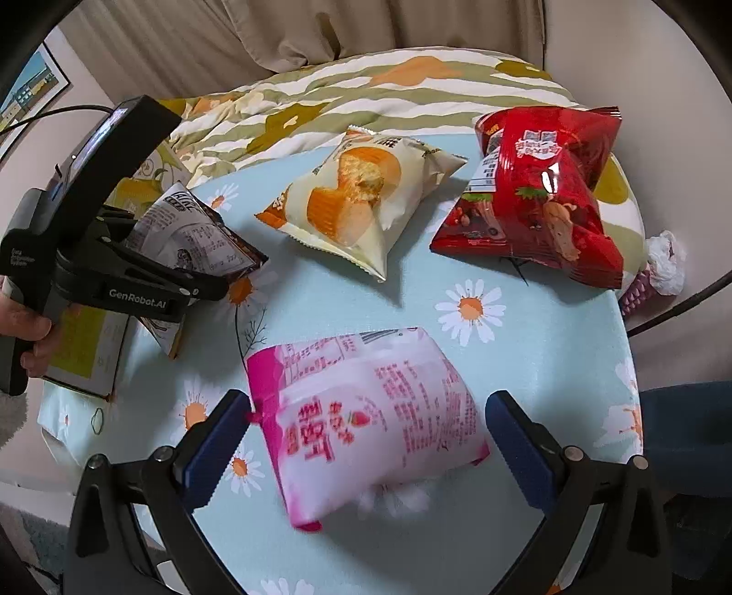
- Estimate depth: the orange-and-cream cake bag. A rough figure will do. Tell me briefly.
- The depth is 14 cm.
- How far back from the lens is the striped floral blanket at (366, 87)? A rough figure will do. Tell me briefly.
- Maybe 60 cm.
- The spot at (235, 282) is how far from the camera? A rough figure will do. Tell me briefly.
- 20 cm or so.
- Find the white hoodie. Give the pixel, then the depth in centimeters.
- I can't find the white hoodie in this picture.
